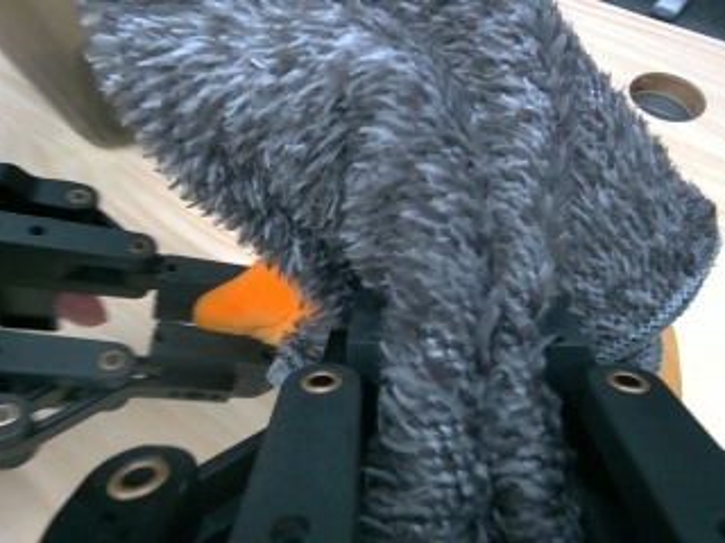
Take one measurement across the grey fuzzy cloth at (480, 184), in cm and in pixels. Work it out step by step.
Real size ≈ 7.3 cm
Opposite edges: (300, 289), (629, 98)
Size in the image = √((629 - 300)² + (289 - 98)²) = 380 px
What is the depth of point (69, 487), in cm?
20.2
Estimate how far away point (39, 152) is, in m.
0.298
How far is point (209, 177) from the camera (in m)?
0.084
